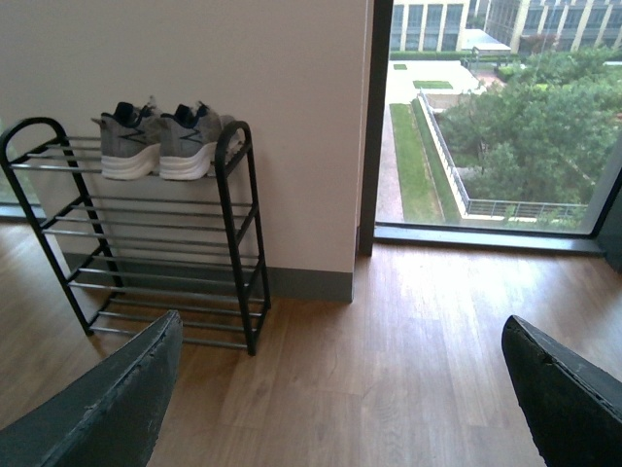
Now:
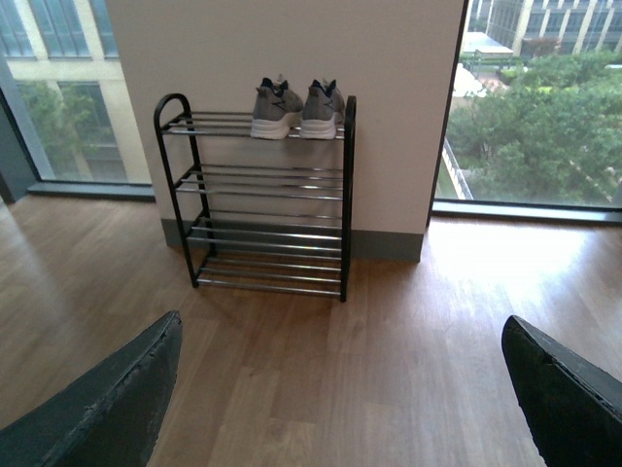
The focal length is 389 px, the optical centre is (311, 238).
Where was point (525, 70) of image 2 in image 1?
[522, 67]
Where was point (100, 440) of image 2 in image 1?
on the gripper
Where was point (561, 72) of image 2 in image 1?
[558, 69]
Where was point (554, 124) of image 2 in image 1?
[549, 122]
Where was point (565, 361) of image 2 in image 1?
on the gripper
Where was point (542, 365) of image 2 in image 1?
on the gripper
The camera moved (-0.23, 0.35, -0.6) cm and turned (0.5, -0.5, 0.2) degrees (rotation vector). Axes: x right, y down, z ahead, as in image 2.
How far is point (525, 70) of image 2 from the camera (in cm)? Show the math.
Same point in image 1: (522, 67)
Lens distortion: small
Corrected for the turn = (522, 67) rotated by (-0.5, 0.5, -0.2) degrees = (525, 69)
Disparity in y = 69 - 70 = -1 px, too small to triangulate
Estimated depth ≈ 122.1 cm
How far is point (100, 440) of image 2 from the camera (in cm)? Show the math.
Same point in image 1: it moves with the camera, so can't triangulate
Estimated depth ≈ 6.7 cm
